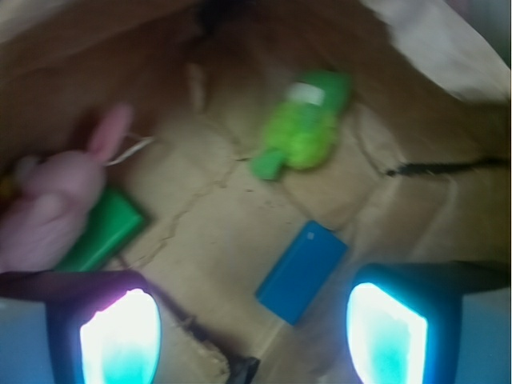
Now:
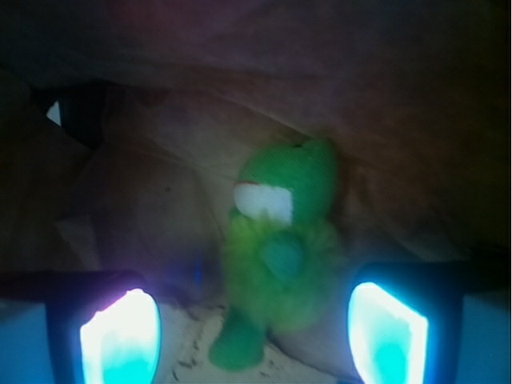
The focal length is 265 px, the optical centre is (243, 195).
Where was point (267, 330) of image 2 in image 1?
[283, 160]
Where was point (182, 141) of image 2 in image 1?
[262, 50]
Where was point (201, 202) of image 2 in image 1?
[259, 92]
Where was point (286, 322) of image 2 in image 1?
[295, 158]
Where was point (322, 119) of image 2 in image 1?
[349, 63]
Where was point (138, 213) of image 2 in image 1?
[221, 84]
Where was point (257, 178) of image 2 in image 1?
[305, 81]
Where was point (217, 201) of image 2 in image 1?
[269, 95]
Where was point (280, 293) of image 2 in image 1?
[299, 139]
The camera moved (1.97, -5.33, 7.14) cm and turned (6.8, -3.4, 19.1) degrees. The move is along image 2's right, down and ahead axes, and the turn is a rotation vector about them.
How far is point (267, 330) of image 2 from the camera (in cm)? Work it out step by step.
Same point in image 1: (283, 160)
Lens distortion: small
With the camera's turn undone = (283, 160) rotated by (-6.8, 3.4, -19.1) degrees = (290, 177)
Parallax in y = 177 - 330 = -153 px
Pixels from centre = 177 - 195 = -18 px
Depth = (focal length * move down - pixels from centre * move ahead) / parallax = (265 * (-5.33) - (-18) * 7.14) / (-153) = (-1412.45 - (-128.52)) / (-153) = -1283.93 / (-153) = 8.4 cm
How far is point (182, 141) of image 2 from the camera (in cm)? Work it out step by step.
Same point in image 1: (262, 50)
Lens distortion: small
With the camera's turn undone = (262, 50) rotated by (-6.8, 3.4, -19.1) degrees = (235, 87)
Parallax in y = 87 - 141 = -54 px
Pixels from centre = 87 - 195 = -108 px
Depth = (focal length * move down - pixels from centre * move ahead) / parallax = (265 * (-5.33) - (-108) * 7.14) / (-54) = (-1412.45 - (-771.12)) / (-54) = -641.33 / (-54) = 11.9 cm
